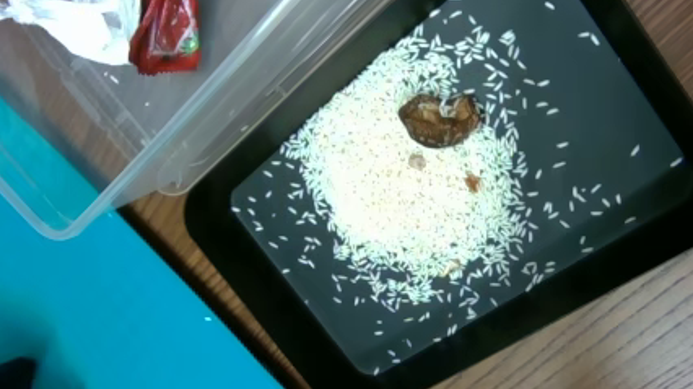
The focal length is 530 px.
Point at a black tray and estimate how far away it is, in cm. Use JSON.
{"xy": [371, 358], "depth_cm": 37.7}
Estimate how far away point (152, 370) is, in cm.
43.7
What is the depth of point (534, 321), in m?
0.32
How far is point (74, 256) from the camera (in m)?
0.42
